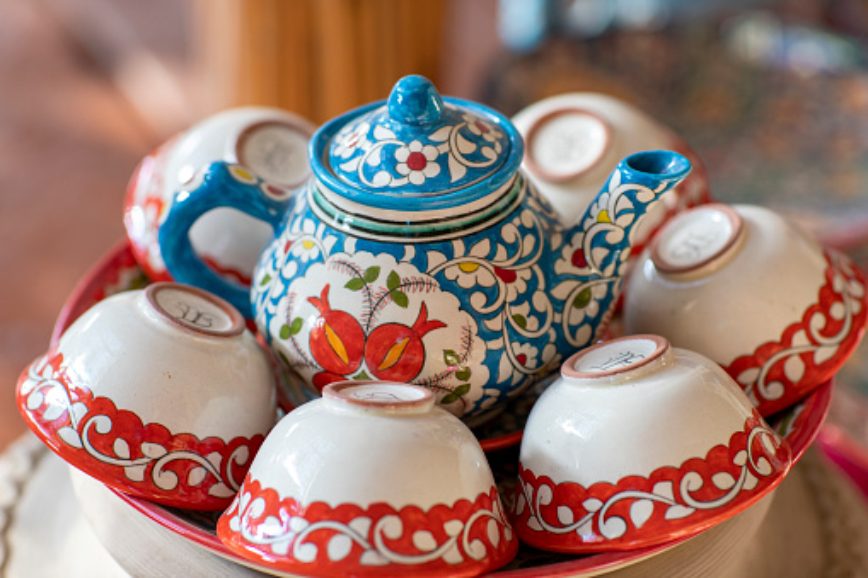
**Question:** Estimate depth: the teapot lid at (416, 150).
[A] 62.4 centimeters
[B] 97.4 centimeters
**Answer:** A

**Question:** Need depth of the white ceramic bowl at (640, 449) from the camera.
[A] 58.9 centimeters
[B] 104.3 centimeters
**Answer:** A

**Question:** What is the depth value of the ceramic teapot at (422, 251)?
[A] 62.5 centimeters
[B] 31.0 centimeters
**Answer:** A

**Question:** Estimate the real-world distance between the ceramic teapot at (422, 251) and the surface at (474, 483).
[A] 9.4 centimeters
[B] 5.1 centimeters
[C] 2.8 centimeters
**Answer:** A

**Question:** From the camera, how far is the teapot spout at (624, 208)?
[A] 14.9 centimeters
[B] 63.9 centimeters
[C] 132.2 centimeters
[D] 30.9 centimeters
**Answer:** B

